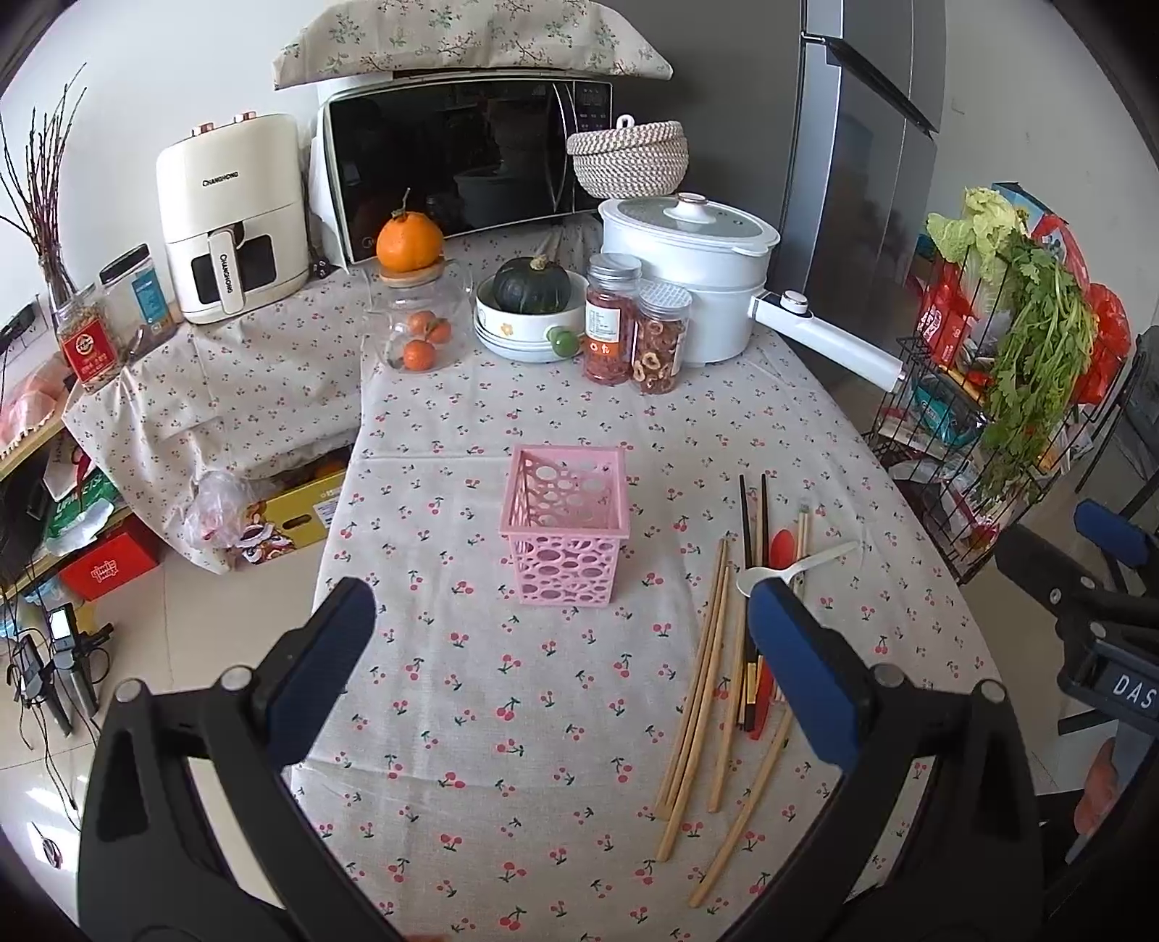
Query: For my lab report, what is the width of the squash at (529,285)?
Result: 3.9 inches
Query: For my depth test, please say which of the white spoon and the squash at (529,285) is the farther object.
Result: The squash, I'd say.
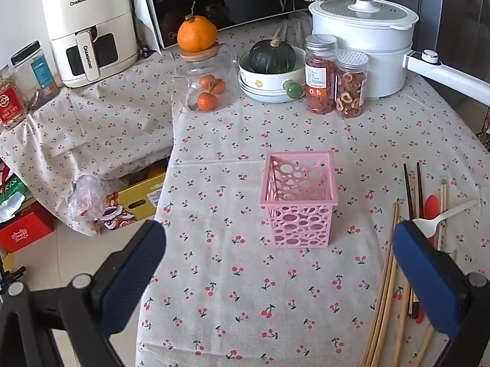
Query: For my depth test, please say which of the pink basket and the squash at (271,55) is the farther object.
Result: The squash, I'd say.
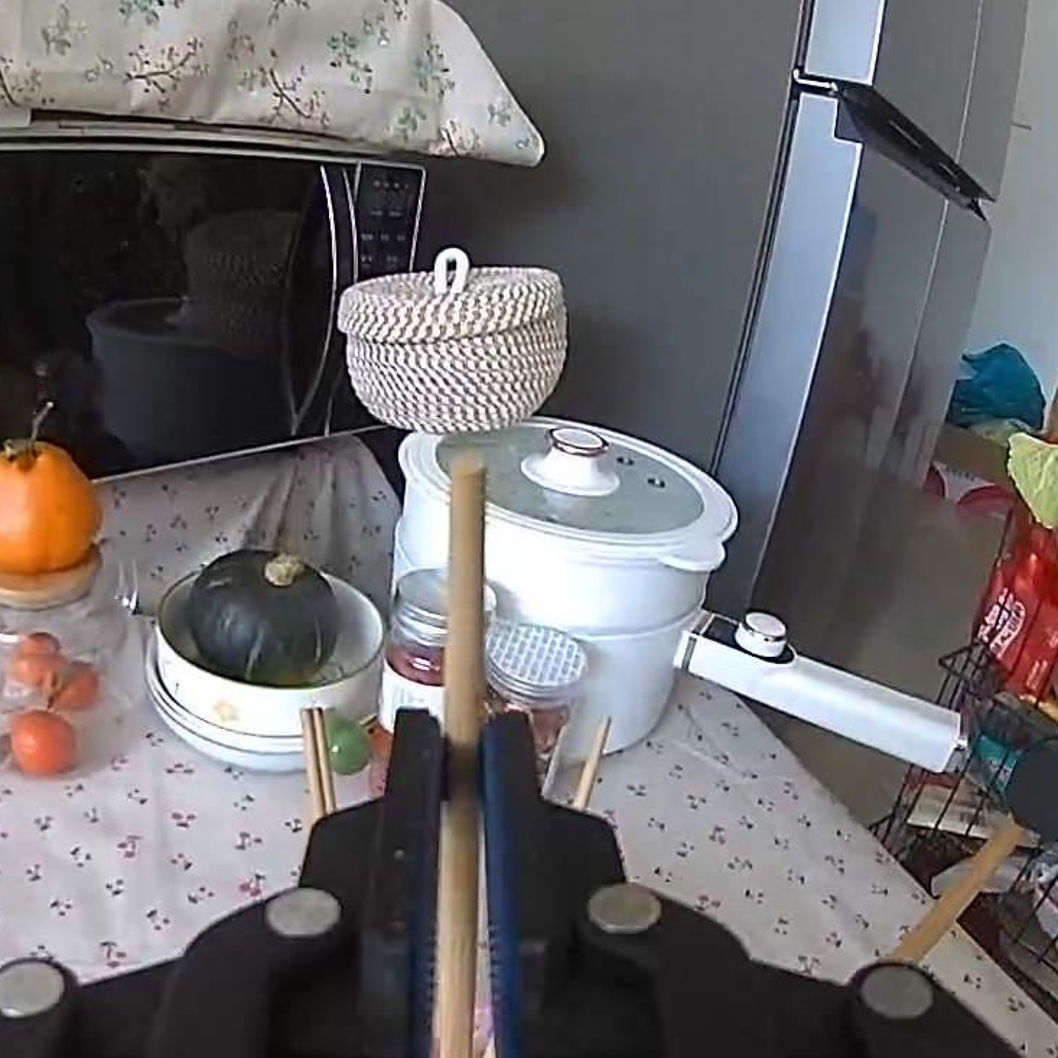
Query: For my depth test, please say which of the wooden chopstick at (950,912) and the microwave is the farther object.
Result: The microwave, I'd say.
